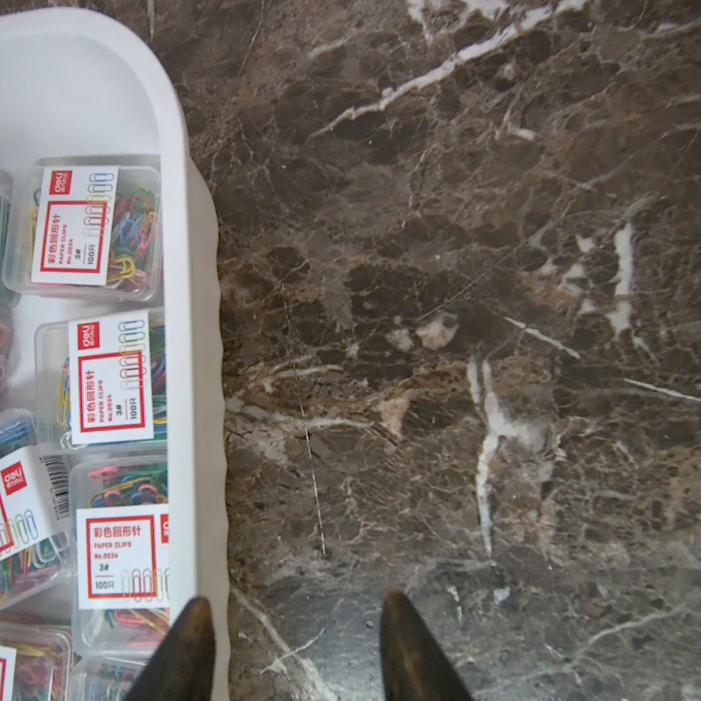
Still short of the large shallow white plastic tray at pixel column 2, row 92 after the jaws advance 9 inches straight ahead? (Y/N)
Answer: N
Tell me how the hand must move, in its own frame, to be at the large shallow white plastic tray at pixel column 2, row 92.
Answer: left by 11.1 centimetres, then up by 10.1 centimetres, then forward by 12.8 centimetres
